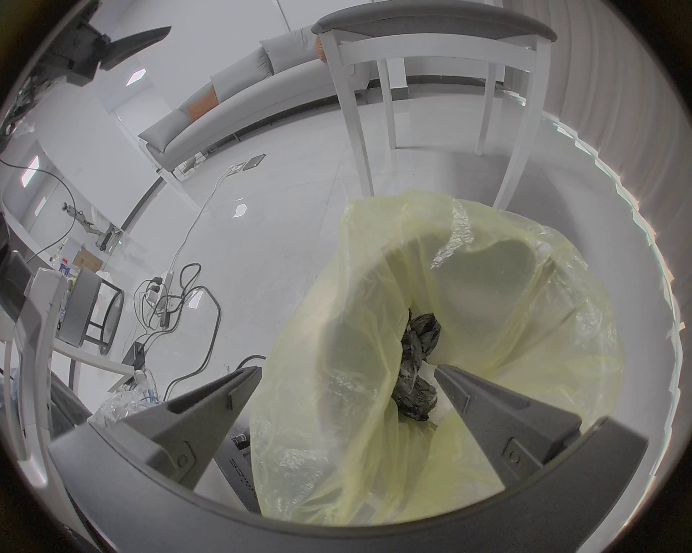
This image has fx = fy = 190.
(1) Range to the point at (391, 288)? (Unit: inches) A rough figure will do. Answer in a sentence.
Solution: Looking through the camera, the point at (391, 288) is about 5 inches away.
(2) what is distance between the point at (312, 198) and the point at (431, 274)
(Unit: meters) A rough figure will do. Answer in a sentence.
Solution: The direct distance between the point at (312, 198) and the point at (431, 274) works out to 0.56 meters.
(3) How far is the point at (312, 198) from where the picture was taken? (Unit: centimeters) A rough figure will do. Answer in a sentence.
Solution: In this image, the depth of the point at (312, 198) is roughly 60 centimeters.
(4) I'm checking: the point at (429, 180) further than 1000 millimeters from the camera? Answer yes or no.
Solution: No.
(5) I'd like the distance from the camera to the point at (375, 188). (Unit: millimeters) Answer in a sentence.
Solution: The z-distance from the camera to the point at (375, 188) is 550 millimeters.
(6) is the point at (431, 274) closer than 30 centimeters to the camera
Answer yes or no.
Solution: Yes.
